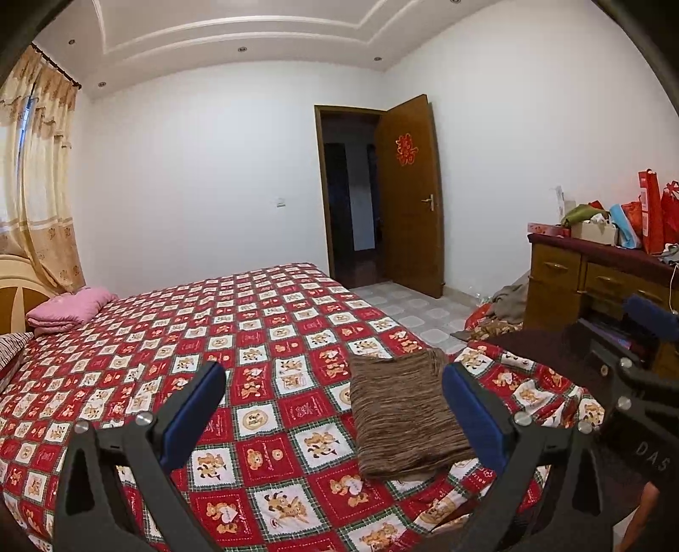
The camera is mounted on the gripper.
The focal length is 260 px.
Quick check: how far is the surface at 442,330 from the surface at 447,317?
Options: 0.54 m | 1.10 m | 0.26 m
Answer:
0.26 m
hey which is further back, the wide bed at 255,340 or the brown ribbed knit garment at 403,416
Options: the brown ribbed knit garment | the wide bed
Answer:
the wide bed
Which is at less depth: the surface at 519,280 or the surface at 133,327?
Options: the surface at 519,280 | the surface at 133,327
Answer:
the surface at 133,327
